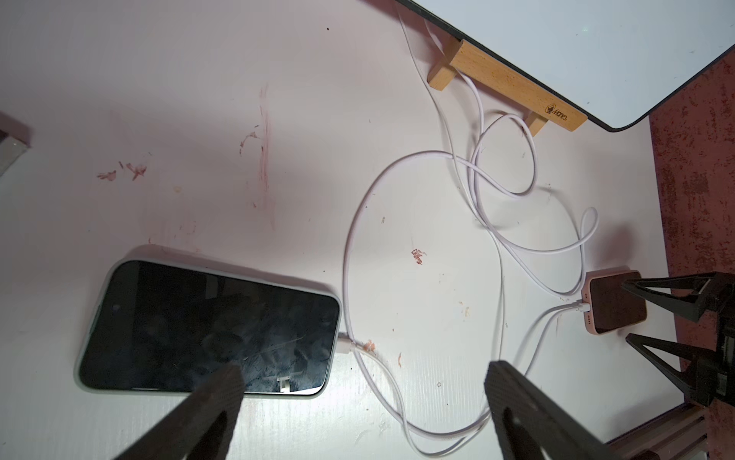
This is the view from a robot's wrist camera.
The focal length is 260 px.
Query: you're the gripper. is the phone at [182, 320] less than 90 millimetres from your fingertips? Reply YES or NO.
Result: NO
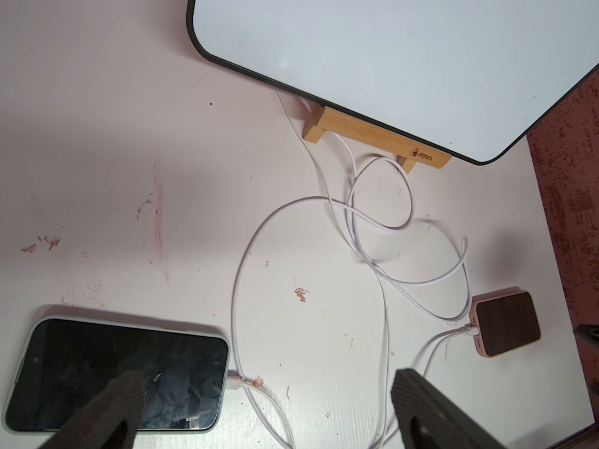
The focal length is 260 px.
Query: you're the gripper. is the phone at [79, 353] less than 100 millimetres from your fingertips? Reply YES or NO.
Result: NO
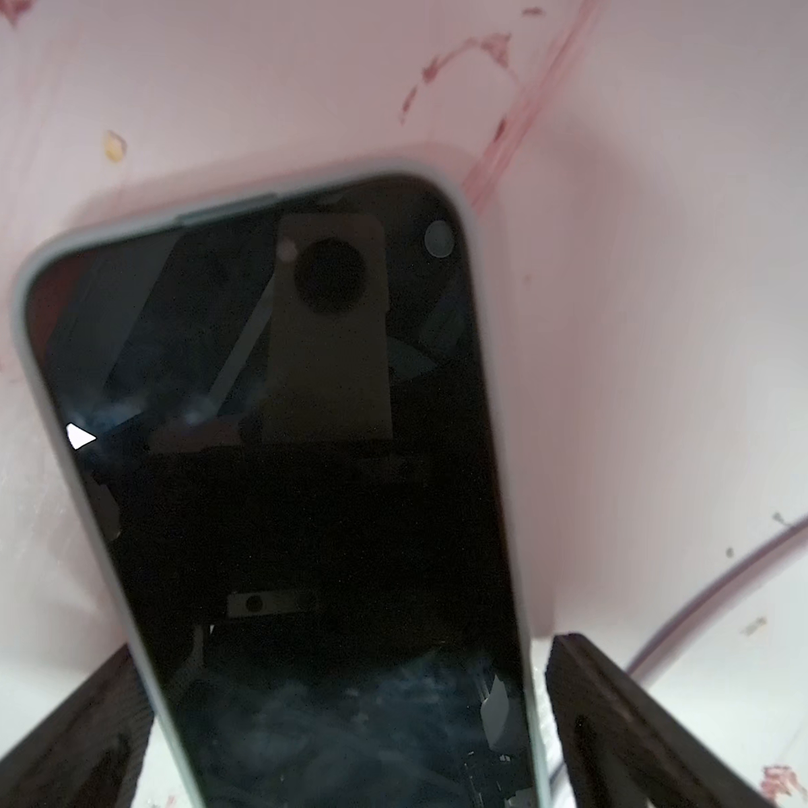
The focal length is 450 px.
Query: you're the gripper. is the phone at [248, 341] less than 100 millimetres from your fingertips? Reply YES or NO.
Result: YES
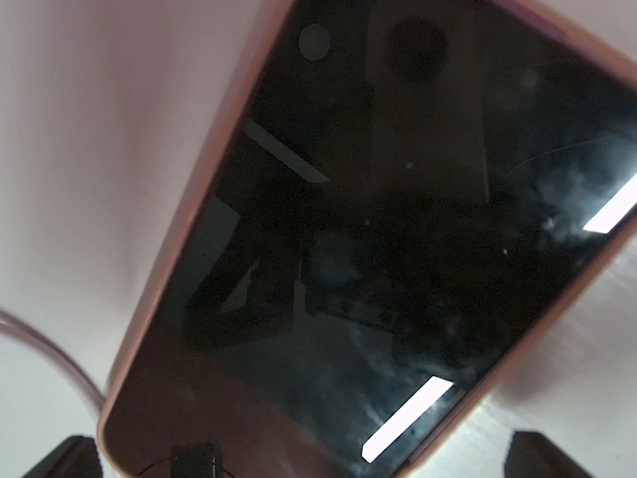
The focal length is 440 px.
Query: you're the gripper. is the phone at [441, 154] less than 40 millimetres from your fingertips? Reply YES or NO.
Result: NO
